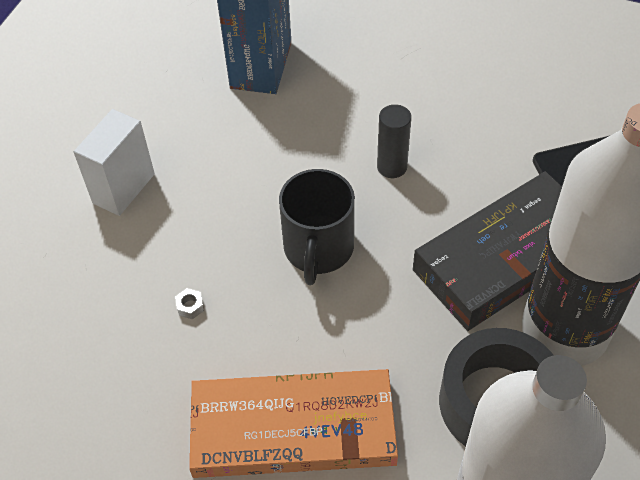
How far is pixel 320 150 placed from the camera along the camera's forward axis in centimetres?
107.7

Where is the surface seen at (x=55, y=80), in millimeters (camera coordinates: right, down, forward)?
(-326, -196, 1151)

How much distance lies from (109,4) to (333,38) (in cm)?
30.2

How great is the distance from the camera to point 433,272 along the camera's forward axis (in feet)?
3.073

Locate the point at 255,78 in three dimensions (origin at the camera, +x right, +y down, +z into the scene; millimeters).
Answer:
(-77, -192, 1112)

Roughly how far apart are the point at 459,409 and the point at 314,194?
0.926ft

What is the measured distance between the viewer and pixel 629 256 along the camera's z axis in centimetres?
75.4

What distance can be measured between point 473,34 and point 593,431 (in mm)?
692

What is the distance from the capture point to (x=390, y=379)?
0.910 metres

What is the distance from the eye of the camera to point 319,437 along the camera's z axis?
0.852 meters

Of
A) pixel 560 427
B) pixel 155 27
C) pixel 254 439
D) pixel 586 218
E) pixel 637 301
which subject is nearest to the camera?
pixel 560 427

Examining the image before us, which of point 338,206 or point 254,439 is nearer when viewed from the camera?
point 254,439

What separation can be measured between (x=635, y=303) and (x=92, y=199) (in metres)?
0.588

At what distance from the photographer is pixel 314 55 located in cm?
116.5

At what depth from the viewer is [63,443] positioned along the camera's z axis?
2.886ft

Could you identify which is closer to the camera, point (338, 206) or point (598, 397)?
point (598, 397)

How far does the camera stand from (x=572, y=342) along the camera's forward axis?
0.874 meters
